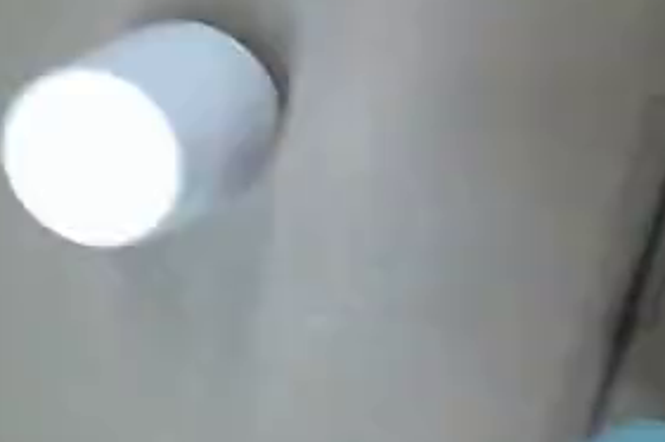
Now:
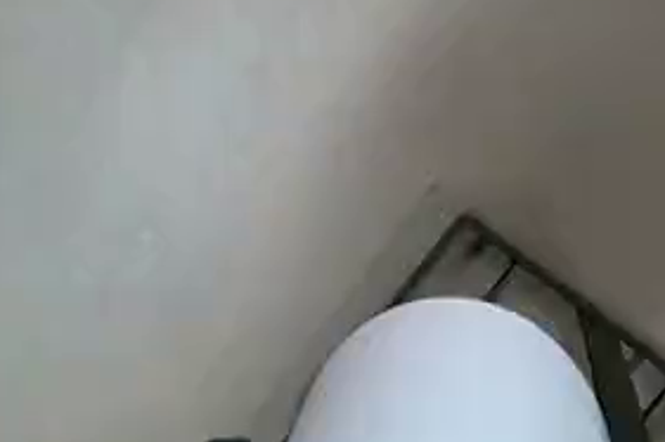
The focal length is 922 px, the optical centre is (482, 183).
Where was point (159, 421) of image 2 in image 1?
[479, 415]
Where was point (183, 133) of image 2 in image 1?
[404, 140]
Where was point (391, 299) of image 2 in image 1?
[653, 220]
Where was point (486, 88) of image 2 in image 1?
out of view
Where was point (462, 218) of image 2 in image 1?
out of view
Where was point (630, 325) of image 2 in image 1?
out of view
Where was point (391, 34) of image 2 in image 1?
out of view
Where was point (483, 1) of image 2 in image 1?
out of view
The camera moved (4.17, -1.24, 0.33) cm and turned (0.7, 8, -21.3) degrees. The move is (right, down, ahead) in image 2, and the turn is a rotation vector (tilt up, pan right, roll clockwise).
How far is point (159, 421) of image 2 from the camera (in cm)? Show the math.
Same point in image 1: (479, 415)
Lens distortion: small
With the camera's turn undone = (479, 415) rotated by (-0.7, -8, 21.3) degrees = (264, 389)
Disparity in x = 264 - 159 = 105 px
Pixels from centre = 264 - 482 = -218 px
Depth = (focal length * move right - pixels from centre * move ahead) / disparity = (922 * 4.17 - (-218) * 0.33) / 105 = (3844.74 - (-71.94)) / 105 = 3916.68 / 105 = 37.3 cm
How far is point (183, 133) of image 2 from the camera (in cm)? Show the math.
Same point in image 1: (404, 140)
Lens distortion: small
With the camera's turn undone = (404, 140) rotated by (-0.7, -8, 21.3) degrees = (295, 100)
Disparity in x = 295 - 183 = 112 px
Pixels from centre = 295 - 482 = -187 px
Depth = (focal length * move right - pixels from centre * move ahead) / disparity = (922 * 4.17 - (-187) * 0.33) / 112 = (3844.74 - (-61.71)) / 112 = 3906.45 / 112 = 34.9 cm
